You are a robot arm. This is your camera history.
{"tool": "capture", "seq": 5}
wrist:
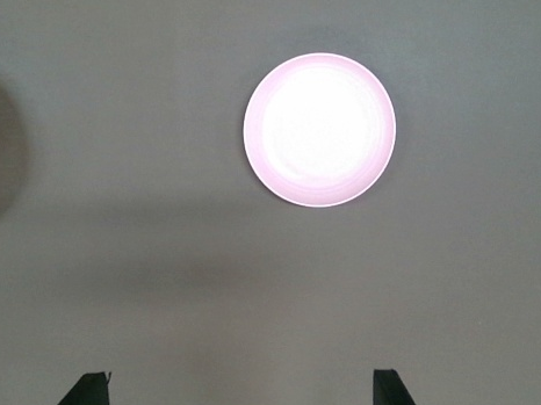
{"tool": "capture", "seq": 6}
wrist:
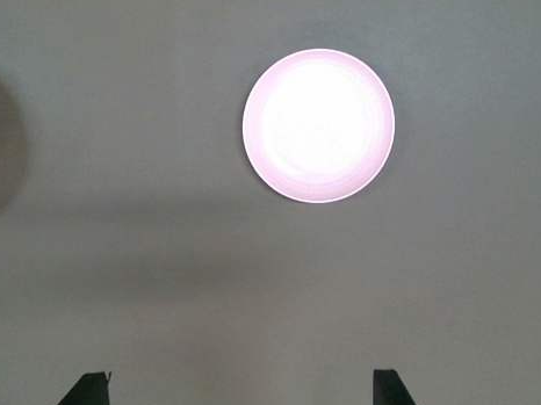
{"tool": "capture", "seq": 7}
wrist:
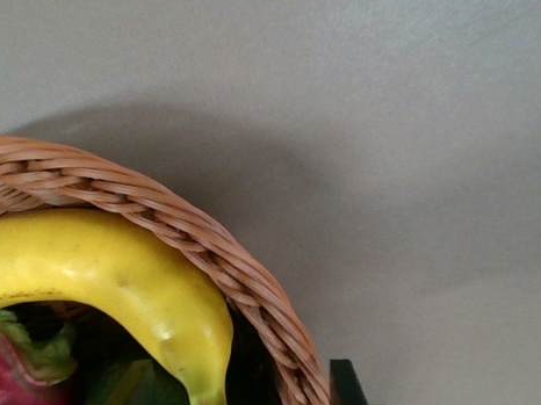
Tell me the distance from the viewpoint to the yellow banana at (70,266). 16.6 cm
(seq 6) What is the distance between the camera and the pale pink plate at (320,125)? 60.2 cm
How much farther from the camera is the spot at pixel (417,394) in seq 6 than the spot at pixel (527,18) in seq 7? 48.7 cm
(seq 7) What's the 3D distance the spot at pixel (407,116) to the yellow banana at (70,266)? 15.3 cm
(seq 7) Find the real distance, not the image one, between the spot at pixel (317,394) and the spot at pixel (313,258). 7.4 cm
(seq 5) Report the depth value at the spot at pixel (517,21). 58.2 cm
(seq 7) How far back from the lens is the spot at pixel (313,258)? 22.0 cm
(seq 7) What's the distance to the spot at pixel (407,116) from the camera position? 20.1 cm
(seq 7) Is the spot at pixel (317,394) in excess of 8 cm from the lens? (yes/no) yes
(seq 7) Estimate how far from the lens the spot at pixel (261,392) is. 18.0 cm
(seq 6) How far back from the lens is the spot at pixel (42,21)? 59.0 cm
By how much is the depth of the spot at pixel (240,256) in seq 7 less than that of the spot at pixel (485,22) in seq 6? 43.3 cm
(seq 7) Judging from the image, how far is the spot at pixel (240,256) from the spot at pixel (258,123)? 7.8 cm
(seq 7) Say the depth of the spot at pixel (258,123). 20.6 cm
